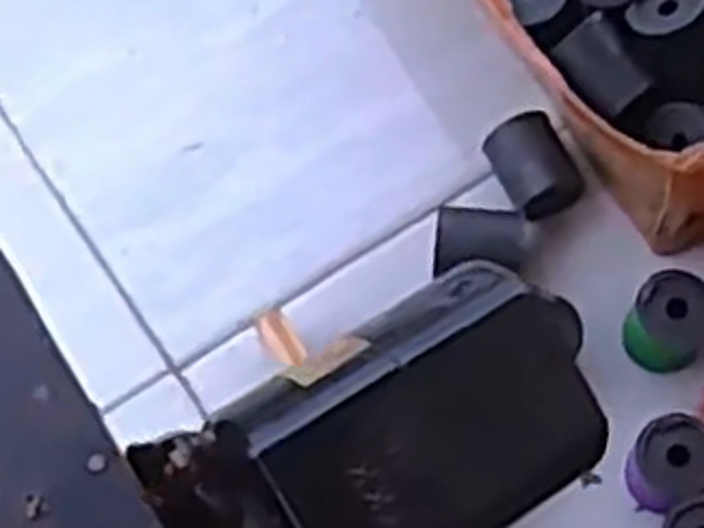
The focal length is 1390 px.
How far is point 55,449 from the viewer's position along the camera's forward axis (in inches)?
14.43

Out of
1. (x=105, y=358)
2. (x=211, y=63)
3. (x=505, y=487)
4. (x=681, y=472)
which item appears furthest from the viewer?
(x=211, y=63)

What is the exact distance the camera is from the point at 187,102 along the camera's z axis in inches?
33.56

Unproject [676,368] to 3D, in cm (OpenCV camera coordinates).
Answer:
(18.1, 5.9, 76.0)

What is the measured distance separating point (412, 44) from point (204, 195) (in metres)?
0.171

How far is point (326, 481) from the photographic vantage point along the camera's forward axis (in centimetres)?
34.2

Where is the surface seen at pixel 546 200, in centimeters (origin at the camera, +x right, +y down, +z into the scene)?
(11.0, -3.6, 77.8)

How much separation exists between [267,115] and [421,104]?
9.7cm

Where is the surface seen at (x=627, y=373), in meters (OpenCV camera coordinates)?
(0.153, 0.061, 0.763)

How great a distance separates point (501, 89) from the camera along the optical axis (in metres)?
0.853

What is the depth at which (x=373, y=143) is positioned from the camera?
0.840 meters

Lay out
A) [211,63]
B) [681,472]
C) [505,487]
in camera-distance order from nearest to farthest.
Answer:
[505,487] < [681,472] < [211,63]

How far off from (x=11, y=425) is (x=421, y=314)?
110 millimetres

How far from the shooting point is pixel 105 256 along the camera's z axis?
81.3 cm

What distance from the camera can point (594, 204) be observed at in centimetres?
81.8

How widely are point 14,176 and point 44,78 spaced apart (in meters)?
0.067

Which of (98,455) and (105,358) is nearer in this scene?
(98,455)

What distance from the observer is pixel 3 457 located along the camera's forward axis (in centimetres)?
36.6

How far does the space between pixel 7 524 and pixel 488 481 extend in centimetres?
12.2

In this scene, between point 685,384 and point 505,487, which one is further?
point 685,384

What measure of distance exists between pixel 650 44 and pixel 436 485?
17.76 inches

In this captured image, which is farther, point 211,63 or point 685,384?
point 211,63

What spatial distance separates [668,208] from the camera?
2.446ft
